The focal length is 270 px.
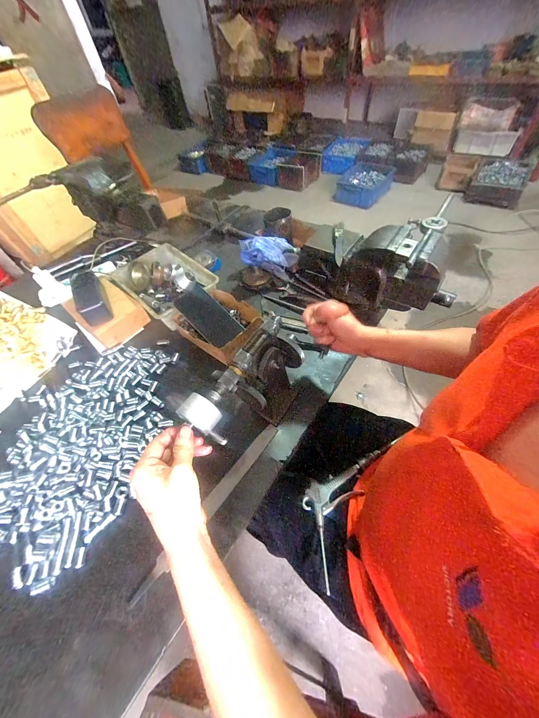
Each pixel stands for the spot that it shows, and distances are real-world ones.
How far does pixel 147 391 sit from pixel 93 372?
142mm

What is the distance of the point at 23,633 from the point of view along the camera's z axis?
1.165 feet

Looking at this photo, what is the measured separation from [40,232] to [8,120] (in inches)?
22.17

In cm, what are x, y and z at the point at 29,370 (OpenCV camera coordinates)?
(-54.9, 2.6, 61.9)

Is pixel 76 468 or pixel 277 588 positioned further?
pixel 277 588

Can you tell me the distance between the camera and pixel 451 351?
0.41m

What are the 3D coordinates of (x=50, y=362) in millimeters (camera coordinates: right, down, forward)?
(-508, 9, 628)

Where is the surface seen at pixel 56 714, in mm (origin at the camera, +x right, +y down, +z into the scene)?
(-247, 412, 313)

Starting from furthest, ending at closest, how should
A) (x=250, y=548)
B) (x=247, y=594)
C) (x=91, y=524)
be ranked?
(x=250, y=548)
(x=247, y=594)
(x=91, y=524)

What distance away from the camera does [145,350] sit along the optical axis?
2.014 feet

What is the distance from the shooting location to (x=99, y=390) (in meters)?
0.56

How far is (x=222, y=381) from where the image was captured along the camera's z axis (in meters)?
0.35

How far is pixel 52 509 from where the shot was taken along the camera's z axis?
417 millimetres

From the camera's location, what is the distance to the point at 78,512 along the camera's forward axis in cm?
42.2

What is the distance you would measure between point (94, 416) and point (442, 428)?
0.56 metres

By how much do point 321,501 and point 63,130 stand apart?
1.72m

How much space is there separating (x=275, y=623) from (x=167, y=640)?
24.69 inches

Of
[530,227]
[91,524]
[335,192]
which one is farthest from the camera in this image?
[335,192]

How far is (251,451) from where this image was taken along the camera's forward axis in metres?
0.47

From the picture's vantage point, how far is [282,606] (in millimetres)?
810

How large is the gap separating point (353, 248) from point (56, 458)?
0.68 metres

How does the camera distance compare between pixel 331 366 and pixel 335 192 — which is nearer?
pixel 331 366

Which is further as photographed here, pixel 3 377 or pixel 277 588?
pixel 277 588
